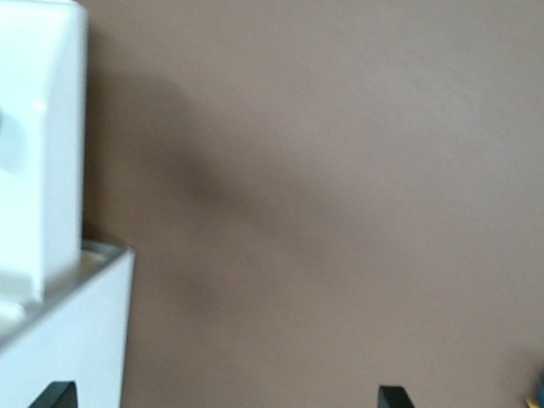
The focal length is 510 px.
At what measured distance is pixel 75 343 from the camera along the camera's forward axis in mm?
384

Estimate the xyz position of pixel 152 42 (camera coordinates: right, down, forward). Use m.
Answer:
(-0.100, -0.134, 0.425)

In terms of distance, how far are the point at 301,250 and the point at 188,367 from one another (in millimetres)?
161

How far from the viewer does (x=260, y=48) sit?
1.371 ft

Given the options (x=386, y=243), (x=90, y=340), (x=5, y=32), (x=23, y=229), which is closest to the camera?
(x=5, y=32)

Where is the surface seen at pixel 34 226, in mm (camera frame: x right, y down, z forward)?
(-176, 17, 376)

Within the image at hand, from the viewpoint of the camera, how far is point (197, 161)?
44.2 cm

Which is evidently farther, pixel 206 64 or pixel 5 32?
pixel 206 64

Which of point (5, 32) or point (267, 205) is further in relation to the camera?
point (267, 205)

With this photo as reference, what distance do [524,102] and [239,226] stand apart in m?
0.254

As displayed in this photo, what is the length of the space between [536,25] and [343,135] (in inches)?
6.61

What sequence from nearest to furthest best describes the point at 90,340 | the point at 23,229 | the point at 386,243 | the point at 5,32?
the point at 5,32 → the point at 23,229 → the point at 90,340 → the point at 386,243

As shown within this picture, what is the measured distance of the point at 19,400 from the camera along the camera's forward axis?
1.054 ft

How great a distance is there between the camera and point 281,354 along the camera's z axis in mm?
472

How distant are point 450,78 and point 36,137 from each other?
1.045ft

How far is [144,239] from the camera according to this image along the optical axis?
0.462m

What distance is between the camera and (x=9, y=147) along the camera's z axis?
14.56 inches

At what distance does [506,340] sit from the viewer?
447 millimetres

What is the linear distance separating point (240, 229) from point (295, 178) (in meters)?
0.066

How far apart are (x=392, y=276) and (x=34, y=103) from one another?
1.039 ft

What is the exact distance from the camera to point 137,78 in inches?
17.02

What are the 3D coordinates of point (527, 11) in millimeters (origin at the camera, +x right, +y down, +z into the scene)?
(195, -148, 393)

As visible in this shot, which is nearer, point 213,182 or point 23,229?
point 23,229
